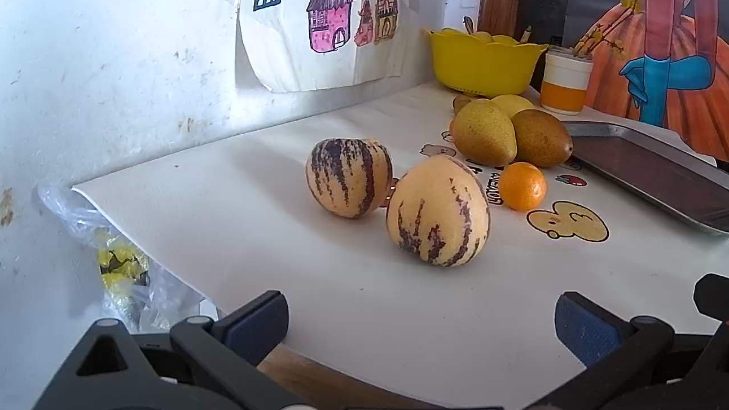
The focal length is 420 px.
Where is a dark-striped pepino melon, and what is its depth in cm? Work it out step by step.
Pixel: (438, 213)
Endpoints: (395, 188), (488, 234)
Apparent size = √((488 − 395)² + (234 − 188)²) = 104 px
Physical size ≈ 5.0 cm
Depth = focal length × physical size / apparent size = 420 × 5.0 / 104 = 20.2 cm
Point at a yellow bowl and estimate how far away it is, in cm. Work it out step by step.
Pixel: (469, 66)
Endpoints: (433, 58), (533, 71)
Apparent size = √((533 − 433)² + (71 − 58)²) = 101 px
Physical size ≈ 16.5 cm
Depth = focal length × physical size / apparent size = 420 × 16.5 / 101 = 68.6 cm
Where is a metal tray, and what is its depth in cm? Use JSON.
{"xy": [679, 183], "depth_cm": 39.3}
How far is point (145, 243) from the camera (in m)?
0.152
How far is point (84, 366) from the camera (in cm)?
6.1
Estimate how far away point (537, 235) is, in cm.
25.6
